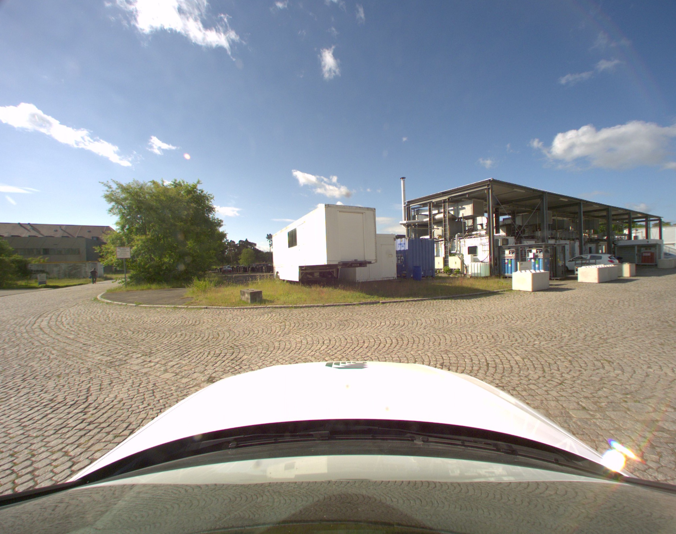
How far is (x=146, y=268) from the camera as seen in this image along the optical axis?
61.9 feet

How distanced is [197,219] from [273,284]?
57.2 feet

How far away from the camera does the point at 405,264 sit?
16940 mm

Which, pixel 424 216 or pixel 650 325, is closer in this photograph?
pixel 650 325

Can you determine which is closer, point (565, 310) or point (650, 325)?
point (650, 325)

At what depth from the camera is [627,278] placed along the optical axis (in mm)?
14823

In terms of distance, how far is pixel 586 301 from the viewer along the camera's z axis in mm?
8379

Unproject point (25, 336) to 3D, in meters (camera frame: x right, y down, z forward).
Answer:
(-8.07, 1.79, 6.43)

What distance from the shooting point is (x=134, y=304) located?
35.4ft

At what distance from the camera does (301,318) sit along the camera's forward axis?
7.15 metres

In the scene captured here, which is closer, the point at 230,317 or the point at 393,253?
the point at 230,317

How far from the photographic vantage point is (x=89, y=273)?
3601cm

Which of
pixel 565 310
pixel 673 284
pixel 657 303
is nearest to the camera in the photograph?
pixel 565 310

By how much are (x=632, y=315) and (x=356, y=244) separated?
8480 millimetres

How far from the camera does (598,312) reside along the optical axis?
22.3 ft

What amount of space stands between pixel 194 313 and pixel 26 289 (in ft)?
87.3

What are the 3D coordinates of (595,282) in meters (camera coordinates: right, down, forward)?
(13.39, 0.88, 13.43)

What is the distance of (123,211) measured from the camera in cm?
1889

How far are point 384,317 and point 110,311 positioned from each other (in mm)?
10452

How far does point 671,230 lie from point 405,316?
2670 inches

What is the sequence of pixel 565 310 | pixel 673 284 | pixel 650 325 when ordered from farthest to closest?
pixel 673 284, pixel 565 310, pixel 650 325

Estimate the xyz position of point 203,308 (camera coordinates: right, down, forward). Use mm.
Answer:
(-5264, 1613, 9546)

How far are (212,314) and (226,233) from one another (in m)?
28.4
